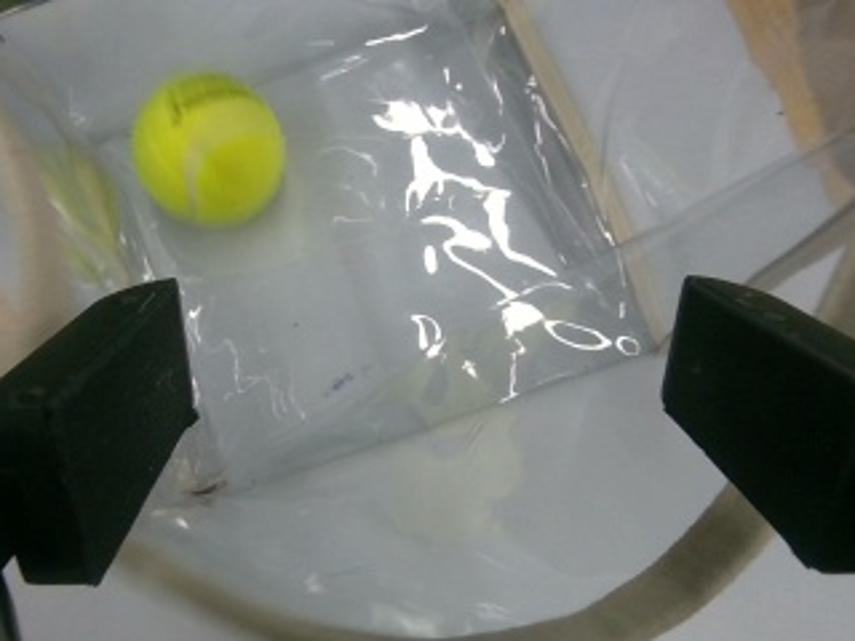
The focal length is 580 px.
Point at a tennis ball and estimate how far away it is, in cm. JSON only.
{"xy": [209, 140], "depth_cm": 25.5}
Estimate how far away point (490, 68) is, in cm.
30.8
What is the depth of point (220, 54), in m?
0.315
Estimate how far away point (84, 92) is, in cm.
31.4
